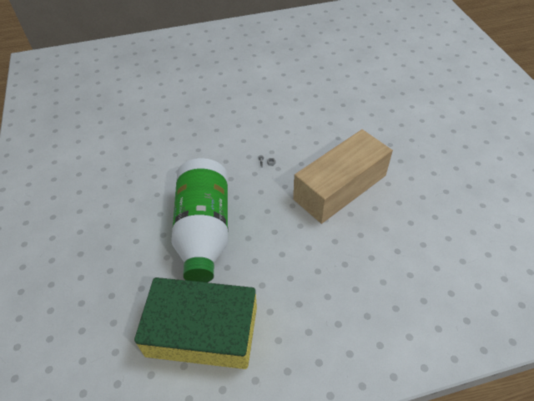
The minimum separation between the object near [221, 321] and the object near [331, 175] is 0.122 metres.
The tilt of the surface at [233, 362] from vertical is 0°.
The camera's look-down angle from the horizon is 52°.
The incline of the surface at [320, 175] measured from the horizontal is 0°.
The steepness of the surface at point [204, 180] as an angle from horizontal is 14°.
